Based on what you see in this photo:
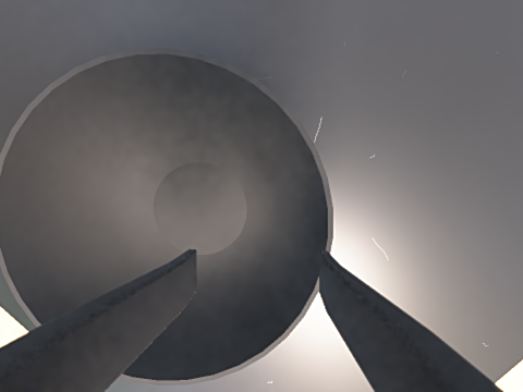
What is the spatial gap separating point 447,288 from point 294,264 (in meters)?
0.144

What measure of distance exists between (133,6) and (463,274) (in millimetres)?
345

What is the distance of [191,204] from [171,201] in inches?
0.63

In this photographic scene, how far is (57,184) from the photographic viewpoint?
0.177 m

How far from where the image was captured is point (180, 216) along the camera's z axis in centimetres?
21.4

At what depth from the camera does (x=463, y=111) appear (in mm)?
195

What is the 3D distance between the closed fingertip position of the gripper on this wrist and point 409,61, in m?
0.198

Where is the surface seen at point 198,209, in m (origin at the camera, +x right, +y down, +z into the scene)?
(-0.051, 0.011, 0.212)

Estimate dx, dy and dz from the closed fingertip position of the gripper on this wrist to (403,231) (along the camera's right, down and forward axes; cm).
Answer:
(12.1, -1.0, 7.4)

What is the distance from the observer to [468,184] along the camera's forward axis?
20.0cm

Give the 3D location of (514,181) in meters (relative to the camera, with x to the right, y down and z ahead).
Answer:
(0.209, -0.012, 0.197)

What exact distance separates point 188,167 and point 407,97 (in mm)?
185

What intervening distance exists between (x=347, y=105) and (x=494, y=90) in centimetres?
11.7

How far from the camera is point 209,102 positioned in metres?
0.174

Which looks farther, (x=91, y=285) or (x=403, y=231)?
(x=403, y=231)

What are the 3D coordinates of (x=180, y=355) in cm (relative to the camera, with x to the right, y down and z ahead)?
(-5.2, 10.3, 16.9)

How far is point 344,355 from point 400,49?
0.851ft

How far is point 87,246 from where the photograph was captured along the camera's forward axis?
19.2cm

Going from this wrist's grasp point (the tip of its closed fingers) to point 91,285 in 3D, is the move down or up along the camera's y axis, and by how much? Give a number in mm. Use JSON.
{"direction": "down", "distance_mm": 23}

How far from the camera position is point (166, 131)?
0.196 metres

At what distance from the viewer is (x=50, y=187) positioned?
0.174 m

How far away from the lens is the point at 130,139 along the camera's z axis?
192 mm
